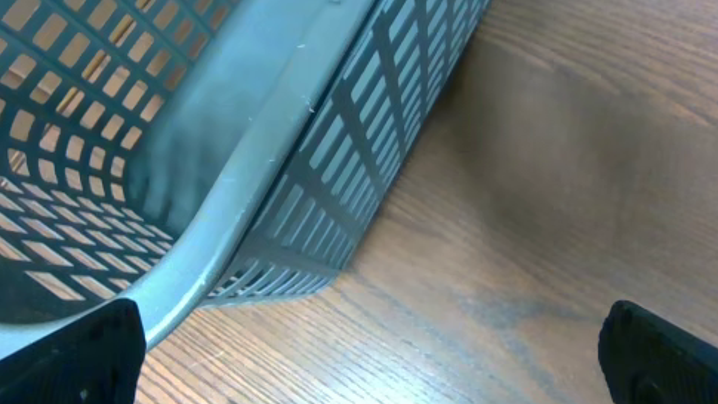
How far are the tips of the gripper jaws from the grey basket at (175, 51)?
41.1 cm
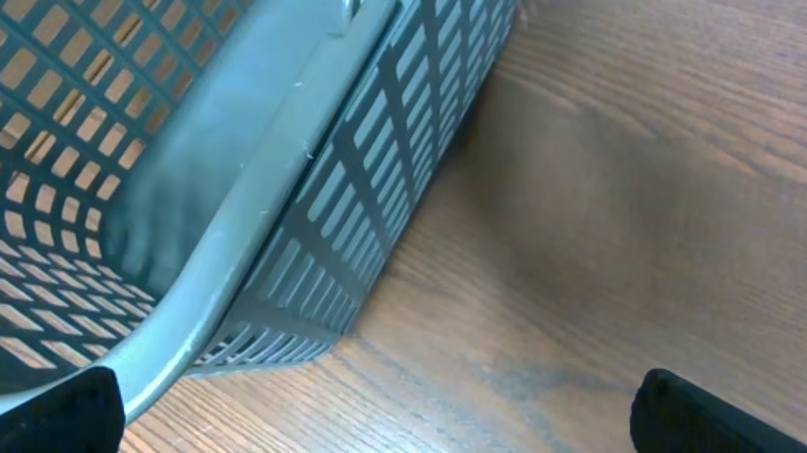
How far are the tips of the gripper jaws from the grey basket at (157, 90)?
41.2 cm
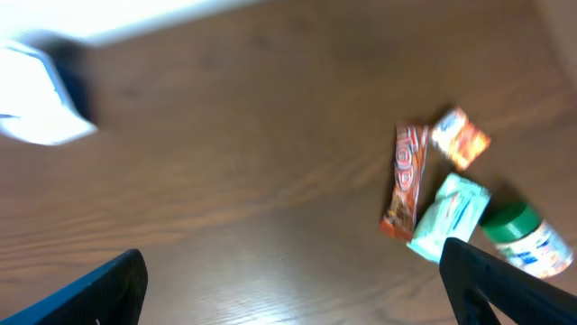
How far are the tips of the gripper jaws from the white-green packet?
38.4 cm
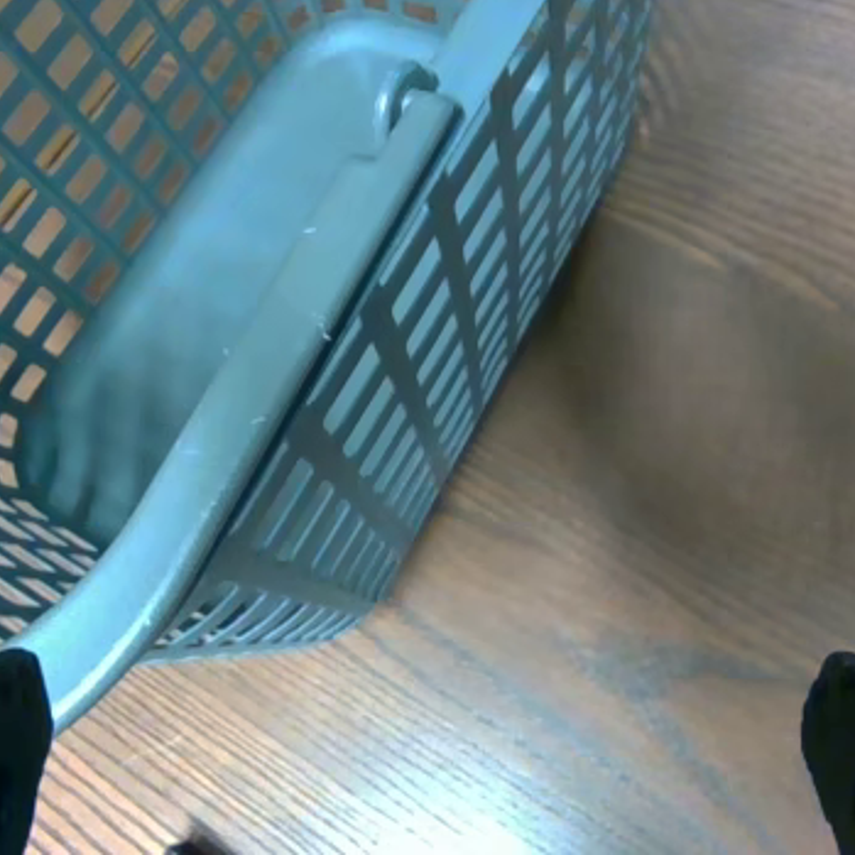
How far are the tips of the gripper jaws from the grey basket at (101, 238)?
41.2 cm
